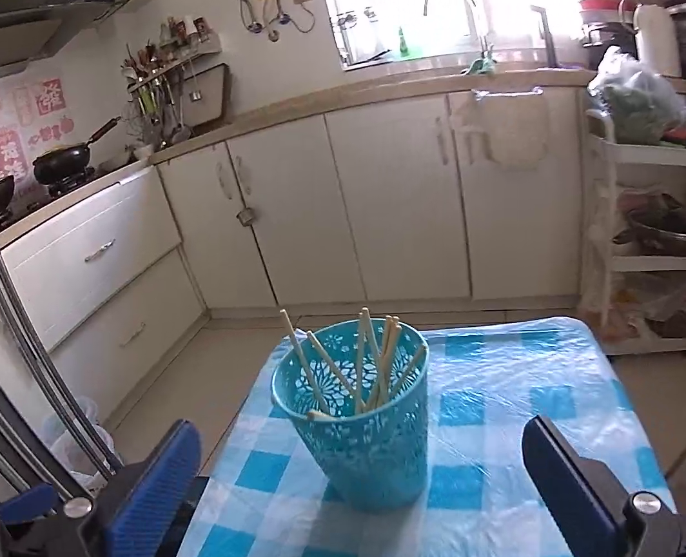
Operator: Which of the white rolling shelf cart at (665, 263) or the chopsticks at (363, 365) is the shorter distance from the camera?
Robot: The chopsticks
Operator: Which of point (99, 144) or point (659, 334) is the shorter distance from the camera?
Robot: Point (659, 334)
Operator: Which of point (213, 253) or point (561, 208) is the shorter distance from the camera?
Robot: Point (561, 208)
